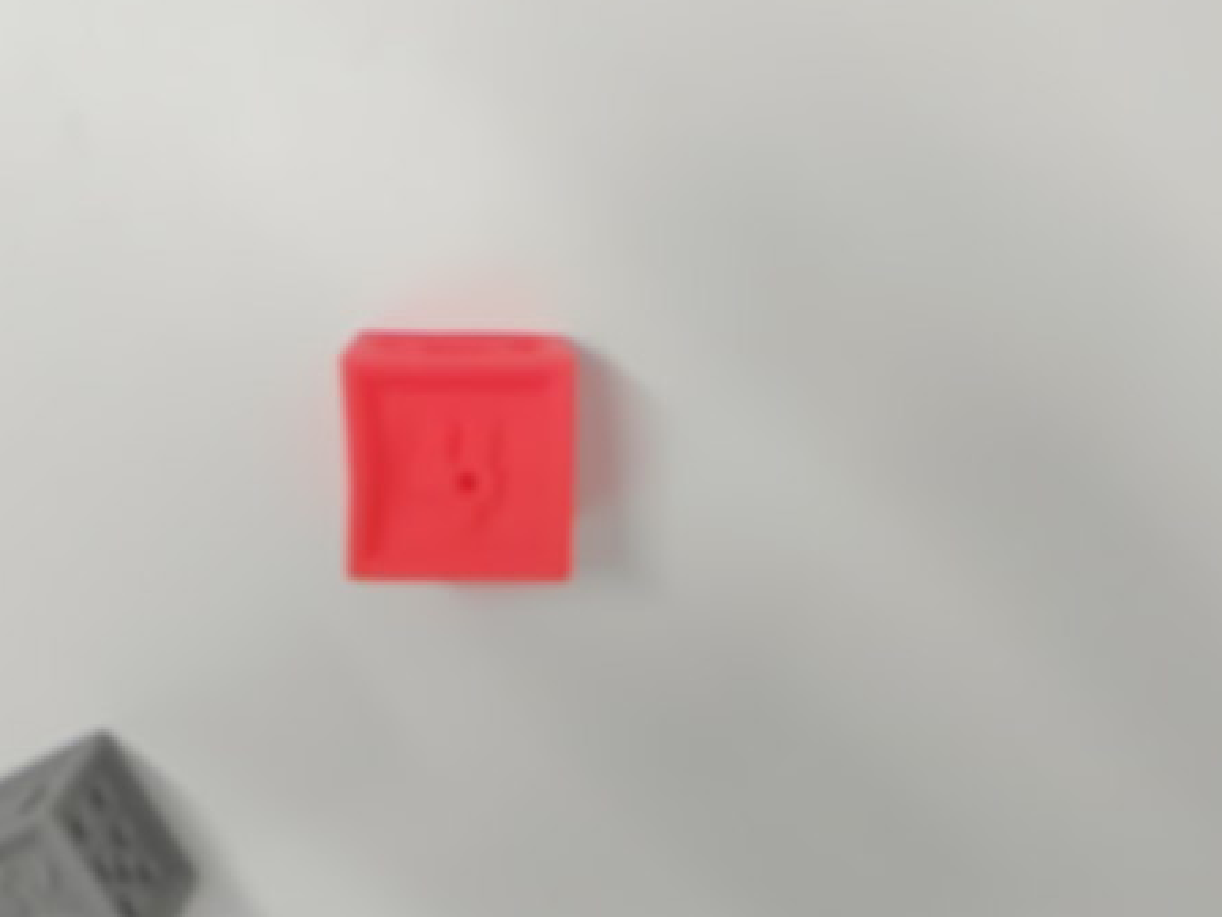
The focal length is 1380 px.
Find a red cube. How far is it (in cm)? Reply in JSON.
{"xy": [461, 417], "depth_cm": 32.2}
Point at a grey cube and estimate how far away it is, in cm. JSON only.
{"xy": [44, 891], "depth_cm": 35.3}
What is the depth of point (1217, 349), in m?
0.367
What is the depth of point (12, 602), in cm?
38.5
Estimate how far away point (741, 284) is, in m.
0.361
